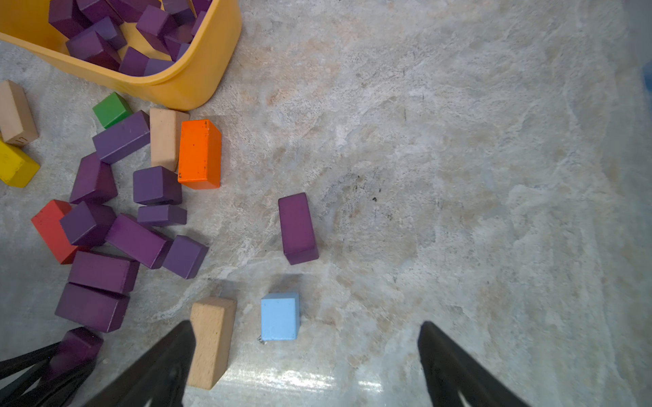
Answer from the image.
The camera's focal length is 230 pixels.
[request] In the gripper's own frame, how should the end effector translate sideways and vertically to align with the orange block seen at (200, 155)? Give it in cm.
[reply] 11.6 cm left, then 2.4 cm up.
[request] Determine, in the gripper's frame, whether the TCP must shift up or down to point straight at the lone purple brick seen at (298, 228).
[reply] Down.
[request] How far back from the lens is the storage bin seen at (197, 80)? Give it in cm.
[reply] Approximately 23.7 cm.
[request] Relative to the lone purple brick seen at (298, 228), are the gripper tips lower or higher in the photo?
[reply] Lower.
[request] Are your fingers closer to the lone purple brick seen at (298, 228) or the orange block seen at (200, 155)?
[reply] The lone purple brick.
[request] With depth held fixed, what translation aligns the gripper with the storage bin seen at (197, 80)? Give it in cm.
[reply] 12.0 cm left, then 8.8 cm up.
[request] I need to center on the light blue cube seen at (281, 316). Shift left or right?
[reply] Left.
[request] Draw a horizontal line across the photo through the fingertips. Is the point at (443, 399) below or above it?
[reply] Below.
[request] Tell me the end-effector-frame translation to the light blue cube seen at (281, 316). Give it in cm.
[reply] 2.9 cm left, then 9.1 cm down, then 8.0 cm forward.
